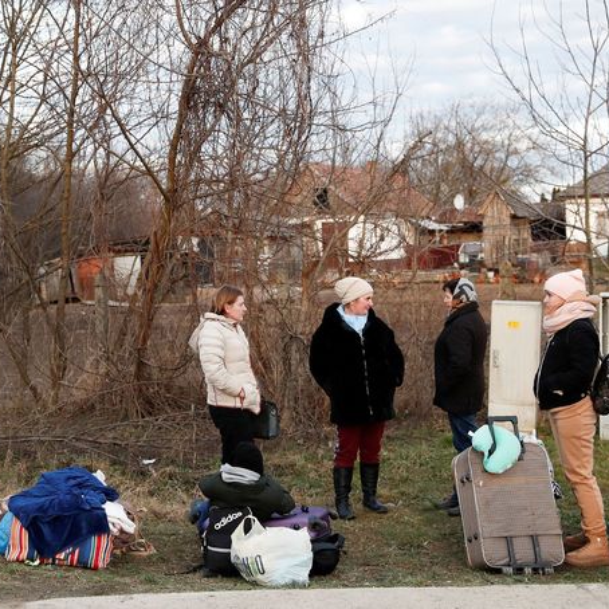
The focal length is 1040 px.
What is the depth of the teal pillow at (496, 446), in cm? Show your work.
Edge pixels: (471, 446), (522, 446)
Actual size: about 29.8 cm
Size in the image = 522 - 471 = 51 px
Distance = focal length * actual size / size in the image = 1040 * 29.8 / 51 = 607.7 cm
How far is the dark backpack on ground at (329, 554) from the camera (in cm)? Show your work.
Edge pixels: (327, 533), (327, 575)
Actual size: about 23.7 cm
Size in the image = 575 - 533 = 42 px
Distance = focal length * actual size / size in the image = 1040 * 23.7 / 42 = 586.9 cm
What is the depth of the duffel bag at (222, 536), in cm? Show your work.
Edge pixels: (231, 507), (217, 575)
Actual size: about 39.4 cm
Size in the image = sqrt((231 - 217)^2 + (575 - 507)^2) = 69 px
Distance = focal length * actual size / size in the image = 1040 * 39.4 / 69 = 593.9 cm
